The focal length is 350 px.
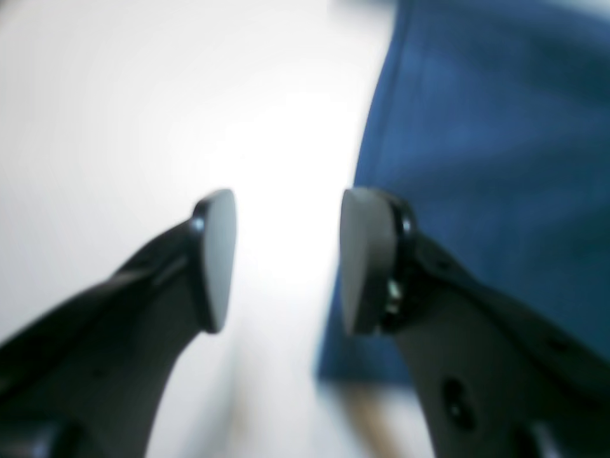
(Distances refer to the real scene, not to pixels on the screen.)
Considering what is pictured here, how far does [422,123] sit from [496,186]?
0.065 metres

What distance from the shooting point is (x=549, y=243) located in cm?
22.0

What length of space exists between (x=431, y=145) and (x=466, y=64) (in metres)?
0.073

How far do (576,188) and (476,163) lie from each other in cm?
6.3

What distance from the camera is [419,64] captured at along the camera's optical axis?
25.6cm

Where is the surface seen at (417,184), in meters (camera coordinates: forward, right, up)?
(0.231, 0.074, 0.030)

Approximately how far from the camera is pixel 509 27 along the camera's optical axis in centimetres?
26.3

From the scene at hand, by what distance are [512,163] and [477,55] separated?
89 millimetres

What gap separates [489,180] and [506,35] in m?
0.120

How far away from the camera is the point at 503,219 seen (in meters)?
0.225

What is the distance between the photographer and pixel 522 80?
0.254 metres

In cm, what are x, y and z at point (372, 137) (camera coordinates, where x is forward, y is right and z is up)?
(23.9, 4.6, 6.3)

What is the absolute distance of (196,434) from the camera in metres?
0.183

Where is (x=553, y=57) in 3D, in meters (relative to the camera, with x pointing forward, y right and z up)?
(0.257, 0.181, 0.125)

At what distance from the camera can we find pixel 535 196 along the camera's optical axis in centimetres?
22.8

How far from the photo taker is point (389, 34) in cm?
26.2

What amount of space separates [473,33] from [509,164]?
0.108 metres

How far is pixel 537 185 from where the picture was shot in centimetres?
23.0
